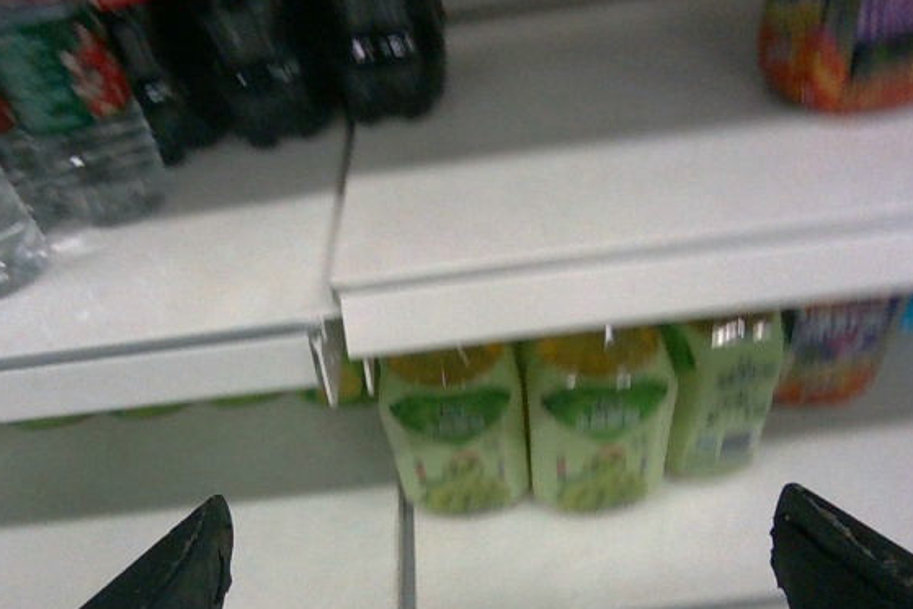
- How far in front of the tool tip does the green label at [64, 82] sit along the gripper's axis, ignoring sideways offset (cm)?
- That'd be 28.5 centimeters.
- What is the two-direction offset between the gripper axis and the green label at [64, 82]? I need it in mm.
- Move the gripper 211 millimeters left and 30 millimeters up.
